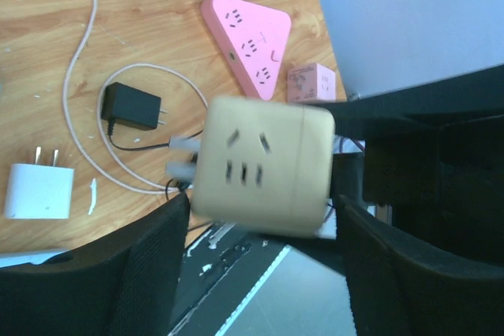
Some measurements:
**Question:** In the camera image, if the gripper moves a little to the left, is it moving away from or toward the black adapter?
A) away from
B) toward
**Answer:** B) toward

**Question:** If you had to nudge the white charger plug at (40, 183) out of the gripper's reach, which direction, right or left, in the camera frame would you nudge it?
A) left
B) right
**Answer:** A) left

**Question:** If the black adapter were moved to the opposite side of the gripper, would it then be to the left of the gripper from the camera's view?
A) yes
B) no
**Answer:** B) no

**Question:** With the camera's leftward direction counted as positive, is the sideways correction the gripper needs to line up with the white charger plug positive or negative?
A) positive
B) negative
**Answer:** A) positive

